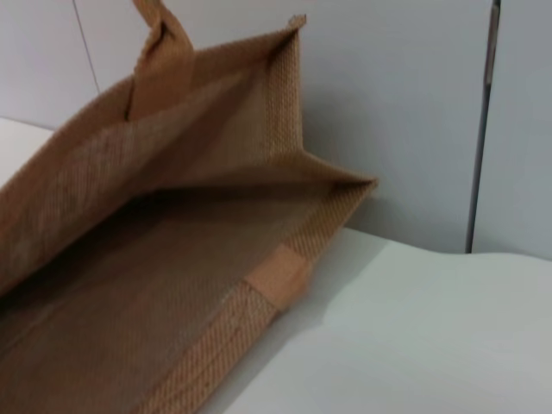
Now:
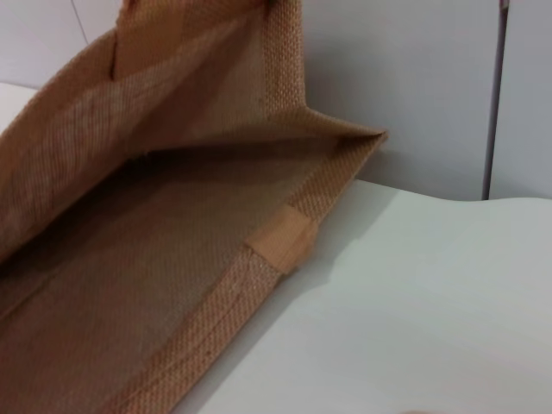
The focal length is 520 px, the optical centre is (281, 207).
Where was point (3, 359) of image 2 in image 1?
[7, 383]
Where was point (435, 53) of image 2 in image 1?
[424, 116]
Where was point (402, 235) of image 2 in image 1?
[391, 281]
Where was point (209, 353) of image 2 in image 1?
[207, 384]
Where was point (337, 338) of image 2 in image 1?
[330, 375]
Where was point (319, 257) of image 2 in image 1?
[313, 298]
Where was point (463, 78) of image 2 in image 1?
[450, 138]
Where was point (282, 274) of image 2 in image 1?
[278, 310]
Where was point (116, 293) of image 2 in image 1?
[118, 324]
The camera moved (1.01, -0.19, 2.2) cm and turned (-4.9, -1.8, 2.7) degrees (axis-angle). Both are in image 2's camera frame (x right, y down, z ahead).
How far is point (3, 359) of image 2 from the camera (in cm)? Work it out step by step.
Match in image 1: (7, 383)
Lens distortion: small
Corrected for the turn = (7, 383) rotated by (4.9, 1.8, -2.7) degrees = (41, 344)
Disparity in x = 41 - 3 = 38 px
Pixels from centre = 41 - 281 = -240 px
Depth = (focal length * move right - pixels from centre * move ahead) / disparity = (520 * 1.01 - (-240) * 2.2) / 38 = (525.2 - (-528)) / 38 = 1053.2 / 38 = 27.7 cm
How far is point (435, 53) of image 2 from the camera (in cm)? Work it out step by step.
Match in image 1: (424, 116)
Lens distortion: small
Corrected for the turn = (424, 116) rotated by (4.9, 1.8, -2.7) degrees = (439, 61)
Disparity in y = 61 - 53 = 8 px, too small to triangulate
Depth ≈ 32.8 cm
